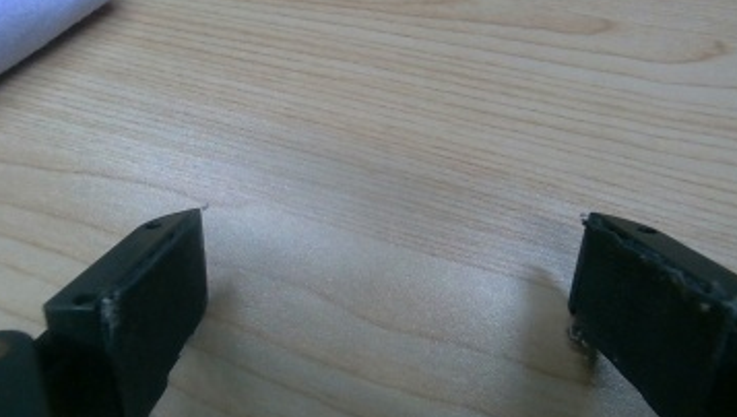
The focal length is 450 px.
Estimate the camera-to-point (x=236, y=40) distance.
14.0 centimetres
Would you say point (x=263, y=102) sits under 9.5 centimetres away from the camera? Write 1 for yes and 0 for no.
0
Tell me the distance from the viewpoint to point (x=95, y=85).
12.8 centimetres
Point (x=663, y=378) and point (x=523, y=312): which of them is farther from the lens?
Point (x=523, y=312)
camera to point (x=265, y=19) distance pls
14.5 centimetres
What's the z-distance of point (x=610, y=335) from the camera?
8.0 centimetres
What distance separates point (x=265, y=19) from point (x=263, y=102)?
3.5 centimetres
